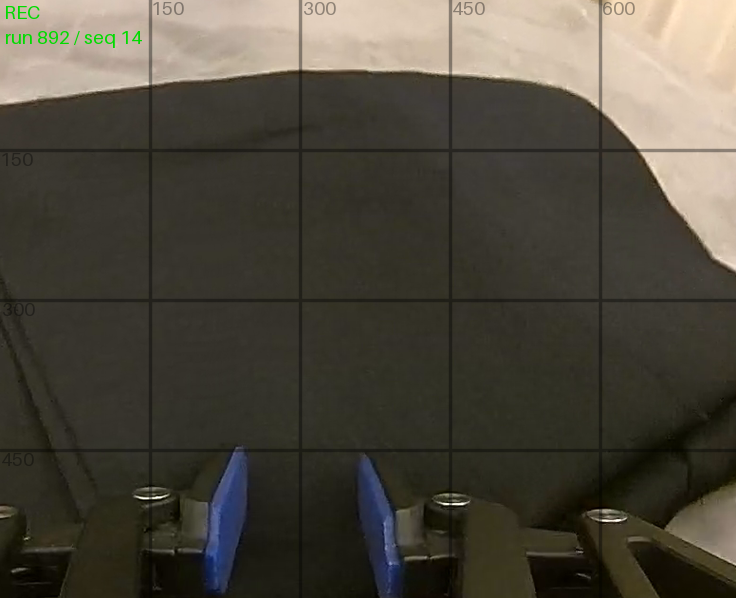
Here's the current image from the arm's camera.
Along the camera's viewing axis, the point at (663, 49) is 28.2 in out.
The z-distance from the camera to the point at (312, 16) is 17.7 in.
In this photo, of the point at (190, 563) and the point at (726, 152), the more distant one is the point at (726, 152).
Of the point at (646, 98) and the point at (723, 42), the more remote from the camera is the point at (723, 42).
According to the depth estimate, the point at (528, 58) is 19.9 in from the camera.
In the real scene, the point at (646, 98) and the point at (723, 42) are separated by 63.3 in, point to point.
